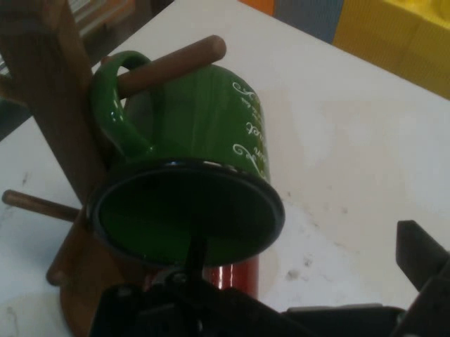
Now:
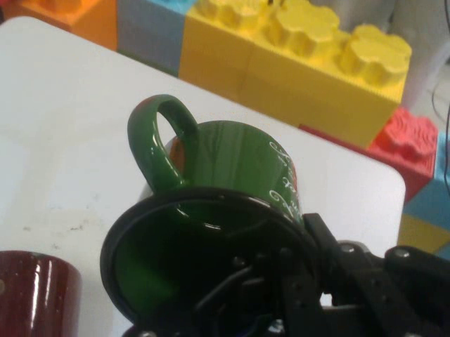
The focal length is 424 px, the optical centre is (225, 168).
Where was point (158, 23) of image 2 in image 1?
out of view
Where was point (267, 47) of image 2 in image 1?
[437, 22]
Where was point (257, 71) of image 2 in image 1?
[420, 48]
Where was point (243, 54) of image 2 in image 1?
[407, 28]
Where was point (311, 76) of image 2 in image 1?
out of view
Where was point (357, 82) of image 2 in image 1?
out of view
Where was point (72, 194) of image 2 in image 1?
hidden
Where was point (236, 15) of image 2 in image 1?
out of view
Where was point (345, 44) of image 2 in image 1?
out of view
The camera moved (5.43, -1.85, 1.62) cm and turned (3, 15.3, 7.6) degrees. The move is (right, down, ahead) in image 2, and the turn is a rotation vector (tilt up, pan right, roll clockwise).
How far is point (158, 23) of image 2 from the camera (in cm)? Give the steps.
Same point in image 1: out of view, so can't triangulate
Depth by eye: about 106.4 cm
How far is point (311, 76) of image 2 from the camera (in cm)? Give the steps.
Same point in image 1: out of view, so can't triangulate
Depth by eye: about 102.6 cm
